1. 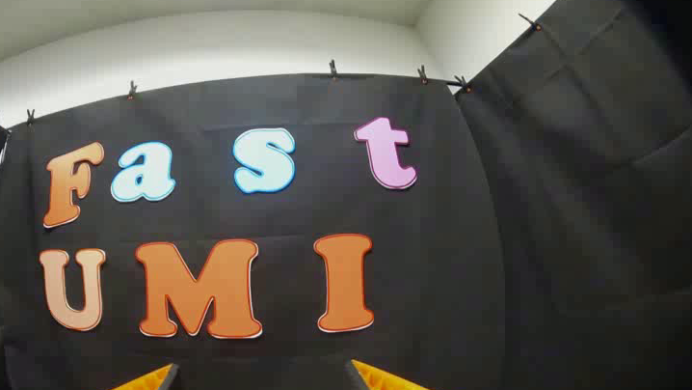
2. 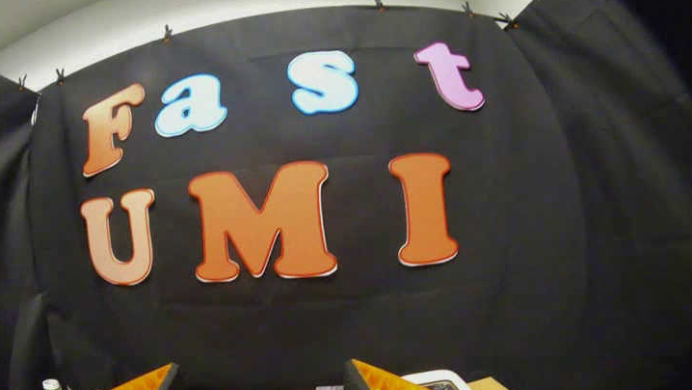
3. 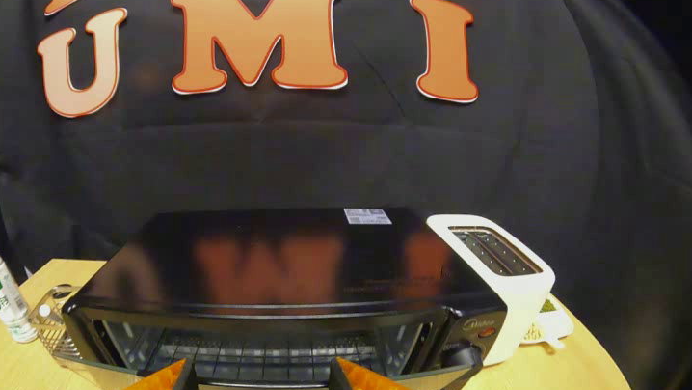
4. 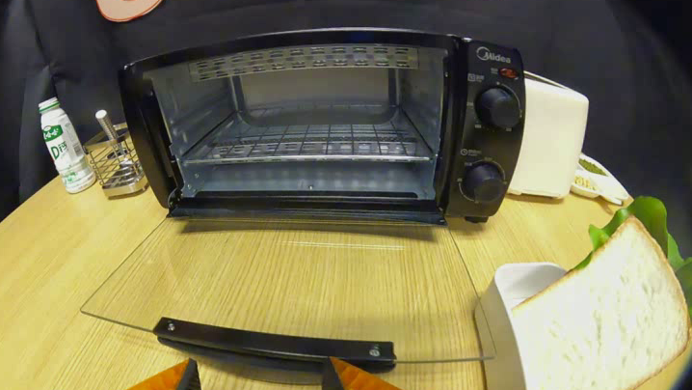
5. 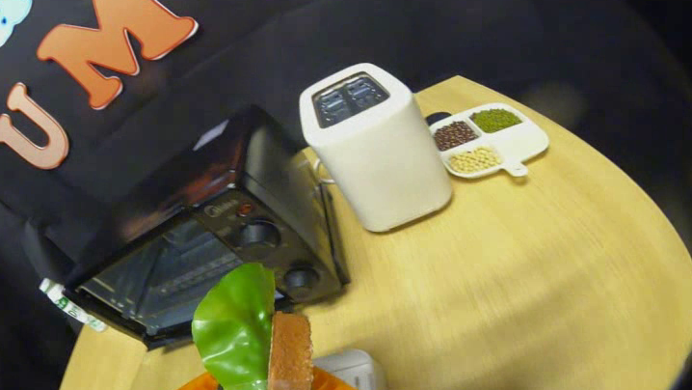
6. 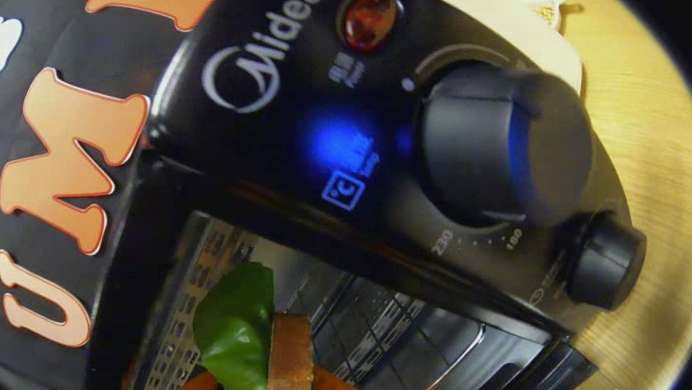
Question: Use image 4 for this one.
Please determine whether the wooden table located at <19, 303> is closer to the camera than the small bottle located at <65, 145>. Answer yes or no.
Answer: yes

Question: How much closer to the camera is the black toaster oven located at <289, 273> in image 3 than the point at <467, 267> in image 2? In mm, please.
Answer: 518 mm

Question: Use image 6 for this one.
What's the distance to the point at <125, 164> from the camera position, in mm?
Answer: approximately 445 mm

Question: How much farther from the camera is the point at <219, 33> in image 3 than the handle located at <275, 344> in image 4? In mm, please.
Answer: 364 mm

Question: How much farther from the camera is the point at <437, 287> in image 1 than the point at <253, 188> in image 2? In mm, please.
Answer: 117 mm

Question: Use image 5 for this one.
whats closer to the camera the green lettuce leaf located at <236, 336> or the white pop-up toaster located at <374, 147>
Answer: the green lettuce leaf

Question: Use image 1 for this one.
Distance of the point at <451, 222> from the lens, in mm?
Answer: approximately 938 mm

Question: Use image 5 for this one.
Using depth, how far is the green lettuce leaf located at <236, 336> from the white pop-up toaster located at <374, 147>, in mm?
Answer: approximately 238 mm

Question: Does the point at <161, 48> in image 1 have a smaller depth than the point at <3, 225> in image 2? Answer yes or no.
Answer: no

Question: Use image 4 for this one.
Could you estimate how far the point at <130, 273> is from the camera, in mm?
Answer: approximately 230 mm

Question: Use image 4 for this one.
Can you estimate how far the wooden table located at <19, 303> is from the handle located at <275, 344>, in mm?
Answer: approximately 300 mm

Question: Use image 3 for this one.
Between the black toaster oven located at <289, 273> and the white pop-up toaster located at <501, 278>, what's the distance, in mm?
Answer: approximately 227 mm

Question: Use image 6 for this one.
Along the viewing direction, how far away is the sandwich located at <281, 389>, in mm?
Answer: approximately 84 mm

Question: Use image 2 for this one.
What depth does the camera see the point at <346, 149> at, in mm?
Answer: approximately 768 mm

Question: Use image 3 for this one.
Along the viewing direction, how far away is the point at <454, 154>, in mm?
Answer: approximately 669 mm

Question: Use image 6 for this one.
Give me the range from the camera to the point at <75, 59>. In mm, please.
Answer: approximately 372 mm

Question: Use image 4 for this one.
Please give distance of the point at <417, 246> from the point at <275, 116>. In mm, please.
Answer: approximately 307 mm

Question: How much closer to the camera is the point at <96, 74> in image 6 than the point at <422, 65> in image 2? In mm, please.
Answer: 455 mm

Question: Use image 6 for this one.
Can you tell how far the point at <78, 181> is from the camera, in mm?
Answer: approximately 421 mm

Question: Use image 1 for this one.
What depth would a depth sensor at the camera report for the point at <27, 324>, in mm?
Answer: approximately 516 mm

